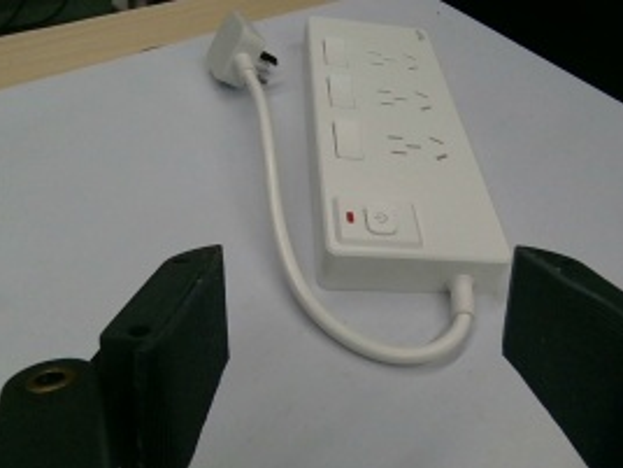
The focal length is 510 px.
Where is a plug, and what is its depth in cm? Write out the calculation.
Position in the image: (238, 52)
Edge pixels: (217, 77), (260, 35)
Size in the image = √((260 − 217)² + (77 − 35)²) = 60 px
Actual size ≈ 3.6 cm
Depth = focal length × actual size / size in the image = 510 × 3.6 / 60 = 30.6 cm
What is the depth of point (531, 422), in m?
0.202
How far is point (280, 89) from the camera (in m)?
0.326
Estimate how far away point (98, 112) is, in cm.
28.5
